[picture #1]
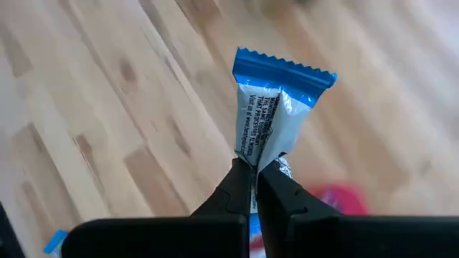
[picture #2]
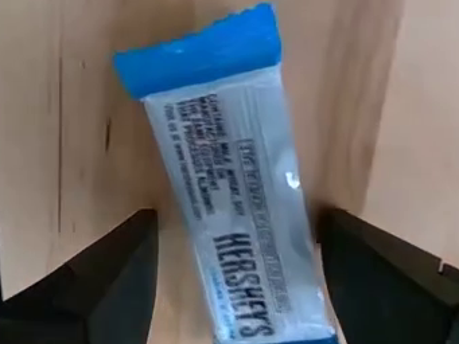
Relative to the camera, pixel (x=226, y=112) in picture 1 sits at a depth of 304 millimetres.
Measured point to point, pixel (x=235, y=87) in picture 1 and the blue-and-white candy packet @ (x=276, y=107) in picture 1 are 227 millimetres apart.
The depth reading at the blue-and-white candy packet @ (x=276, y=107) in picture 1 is 84 millimetres.
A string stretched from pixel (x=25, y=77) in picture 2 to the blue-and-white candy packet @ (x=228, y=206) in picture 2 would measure 55 millimetres.
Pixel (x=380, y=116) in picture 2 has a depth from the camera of 98 millimetres.
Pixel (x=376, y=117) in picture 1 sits 286 millimetres from the camera.
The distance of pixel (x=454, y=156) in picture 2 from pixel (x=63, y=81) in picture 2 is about 90 millimetres.
